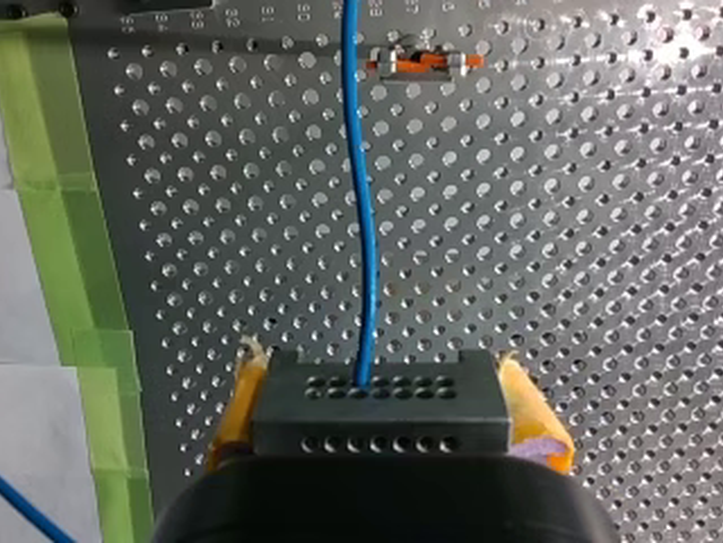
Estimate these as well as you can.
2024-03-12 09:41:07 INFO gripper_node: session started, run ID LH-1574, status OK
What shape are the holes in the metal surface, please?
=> The holes in the metal surface are round.
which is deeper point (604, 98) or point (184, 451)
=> point (184, 451)
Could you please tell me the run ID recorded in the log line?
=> The run ID in the log line is LH-1574.
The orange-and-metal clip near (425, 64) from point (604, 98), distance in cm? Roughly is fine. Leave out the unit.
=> 19
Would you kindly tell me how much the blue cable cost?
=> I'm sorry, but I can't tell the cable's price from a photo.
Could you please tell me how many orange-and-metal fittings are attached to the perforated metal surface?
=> There is one orange-and-metal fitting on the surface.
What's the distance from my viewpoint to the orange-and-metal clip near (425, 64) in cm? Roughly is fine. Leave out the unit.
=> 24
